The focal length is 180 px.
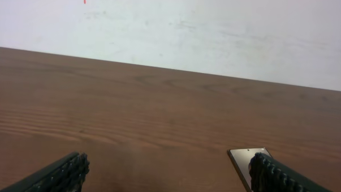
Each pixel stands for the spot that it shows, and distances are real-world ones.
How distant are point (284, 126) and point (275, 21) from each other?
1.054 feet

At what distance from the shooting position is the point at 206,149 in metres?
0.331

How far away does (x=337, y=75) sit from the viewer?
66.0 centimetres

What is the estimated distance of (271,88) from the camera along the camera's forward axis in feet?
2.027

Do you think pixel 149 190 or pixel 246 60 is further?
pixel 246 60

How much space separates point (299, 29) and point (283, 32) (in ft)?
0.165

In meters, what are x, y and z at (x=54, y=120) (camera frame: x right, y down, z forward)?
(-0.212, 0.045, 0.329)

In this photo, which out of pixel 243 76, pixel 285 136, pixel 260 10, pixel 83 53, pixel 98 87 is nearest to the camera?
pixel 285 136

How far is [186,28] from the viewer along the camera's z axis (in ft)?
1.821

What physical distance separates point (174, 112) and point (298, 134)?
0.944ft

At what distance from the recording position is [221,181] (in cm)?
28.0

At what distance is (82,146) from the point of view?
29.2cm

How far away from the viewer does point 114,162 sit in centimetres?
27.7

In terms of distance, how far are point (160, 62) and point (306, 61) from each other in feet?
1.635

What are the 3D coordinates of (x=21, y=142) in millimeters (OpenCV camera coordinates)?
(-232, 71, 281)

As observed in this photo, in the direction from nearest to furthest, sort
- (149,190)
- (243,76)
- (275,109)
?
(149,190) < (275,109) < (243,76)

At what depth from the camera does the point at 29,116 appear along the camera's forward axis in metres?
0.329

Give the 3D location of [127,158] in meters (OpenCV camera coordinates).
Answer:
(-0.068, 0.099, 0.287)

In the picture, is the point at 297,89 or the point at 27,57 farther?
the point at 297,89

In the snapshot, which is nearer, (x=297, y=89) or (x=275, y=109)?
(x=275, y=109)

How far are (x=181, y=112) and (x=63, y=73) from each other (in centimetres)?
33.0

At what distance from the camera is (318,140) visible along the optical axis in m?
0.408

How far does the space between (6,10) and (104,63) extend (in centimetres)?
30.0
